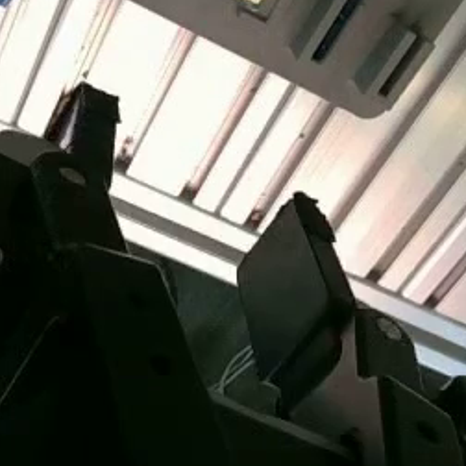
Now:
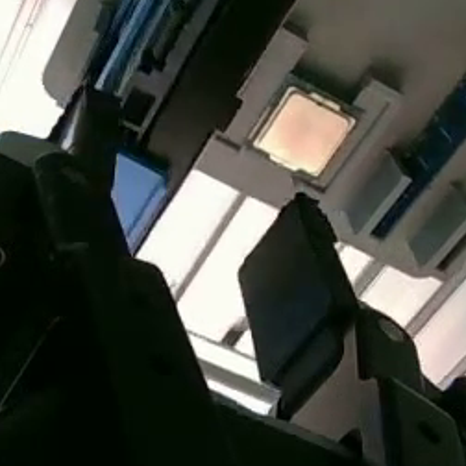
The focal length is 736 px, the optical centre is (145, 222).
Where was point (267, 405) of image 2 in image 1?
[228, 265]
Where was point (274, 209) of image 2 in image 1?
[222, 50]
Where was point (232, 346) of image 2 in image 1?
[189, 201]
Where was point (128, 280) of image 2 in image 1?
on the gripper
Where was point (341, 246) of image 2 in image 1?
[290, 89]
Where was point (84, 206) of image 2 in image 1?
on the gripper
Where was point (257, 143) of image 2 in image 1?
out of view
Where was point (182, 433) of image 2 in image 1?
on the gripper
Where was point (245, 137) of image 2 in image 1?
out of view
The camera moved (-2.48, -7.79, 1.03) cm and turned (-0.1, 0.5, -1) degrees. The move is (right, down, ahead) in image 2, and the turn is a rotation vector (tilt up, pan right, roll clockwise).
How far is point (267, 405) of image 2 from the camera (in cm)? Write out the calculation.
Same point in image 1: (228, 265)
Lens distortion: small
With the camera's turn undone = (228, 265) rotated by (0.1, -0.5, 1) degrees = (221, 265)
Disparity in y = 265 - 405 = -140 px
Pixels from centre = 265 - 222 = 43 px
Depth = (focal length * move down - pixels from centre * move ahead) / disparity = (736 * (-7.79) - 43 * 1.03) / (-140) = (-5733.44 - 44.29) / (-140) = -5777.73 / (-140) = 41.3 cm
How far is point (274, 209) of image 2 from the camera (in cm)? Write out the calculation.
Same point in image 1: (222, 50)
Lens distortion: small
With the camera's turn undone = (222, 50) rotated by (0.1, -0.5, 1) degrees = (219, 50)
Disparity in y = 50 - 209 = -159 px
Pixels from centre = 50 - 222 = -172 px
Depth = (focal length * move down - pixels from centre * move ahead) / disparity = (736 * (-7.79) - (-172) * 1.03) / (-159) = (-5733.44 - (-177.16)) / (-159) = -5556.28 / (-159) = 34.9 cm
